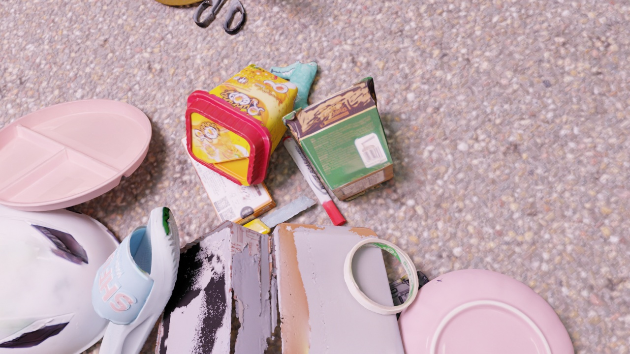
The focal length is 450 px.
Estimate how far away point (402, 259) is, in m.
0.490
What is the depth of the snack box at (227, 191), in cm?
62.4
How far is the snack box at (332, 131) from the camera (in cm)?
55.8
